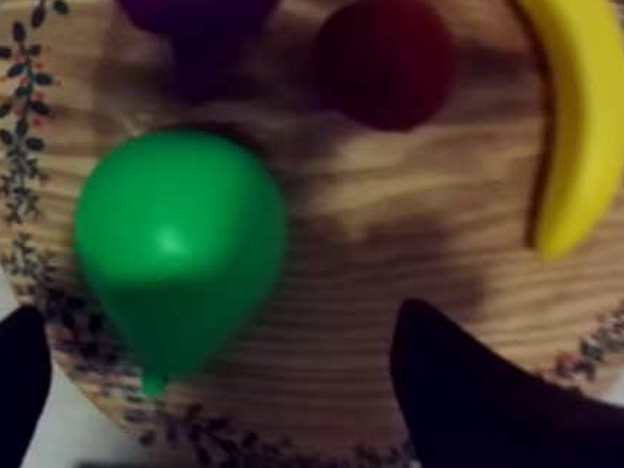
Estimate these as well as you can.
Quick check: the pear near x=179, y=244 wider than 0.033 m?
yes
